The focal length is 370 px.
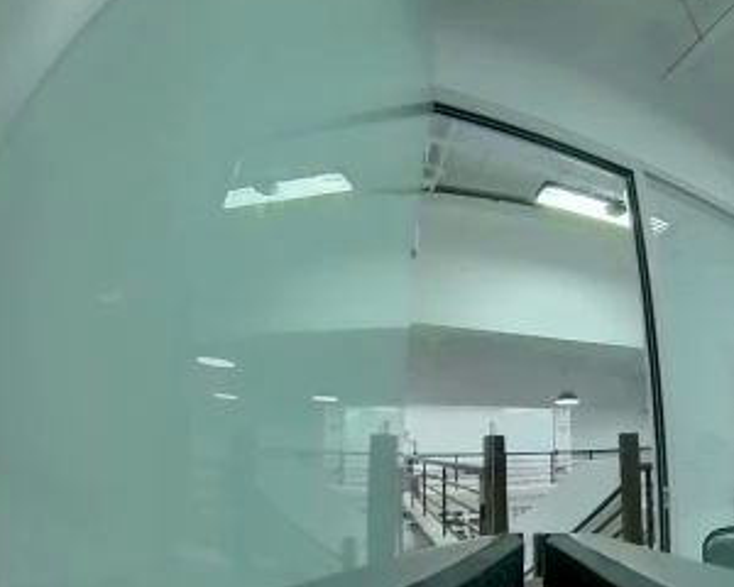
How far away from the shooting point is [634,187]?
1.219 meters

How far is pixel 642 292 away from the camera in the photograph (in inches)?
42.64

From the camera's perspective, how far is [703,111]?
151.0cm

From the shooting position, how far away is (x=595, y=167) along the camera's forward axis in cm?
124.0

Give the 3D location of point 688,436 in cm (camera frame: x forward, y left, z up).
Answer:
(85.8, -105.7, -47.8)

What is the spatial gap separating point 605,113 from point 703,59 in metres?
1.360

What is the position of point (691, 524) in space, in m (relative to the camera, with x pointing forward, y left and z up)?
(0.746, -1.021, -0.781)

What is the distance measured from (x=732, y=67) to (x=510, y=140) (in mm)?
2107

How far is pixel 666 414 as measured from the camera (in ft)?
2.873

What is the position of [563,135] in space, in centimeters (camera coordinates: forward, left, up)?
(124.1, -68.9, 63.5)

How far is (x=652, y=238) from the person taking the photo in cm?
113.2

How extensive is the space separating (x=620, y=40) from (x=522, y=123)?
121.8 cm

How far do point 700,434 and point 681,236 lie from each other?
842mm

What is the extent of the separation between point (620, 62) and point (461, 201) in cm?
173.2

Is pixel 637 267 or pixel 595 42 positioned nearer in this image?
pixel 637 267

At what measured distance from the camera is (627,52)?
5.146 ft

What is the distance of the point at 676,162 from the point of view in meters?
1.293

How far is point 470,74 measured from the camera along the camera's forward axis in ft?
4.249

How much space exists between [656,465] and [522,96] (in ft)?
4.792
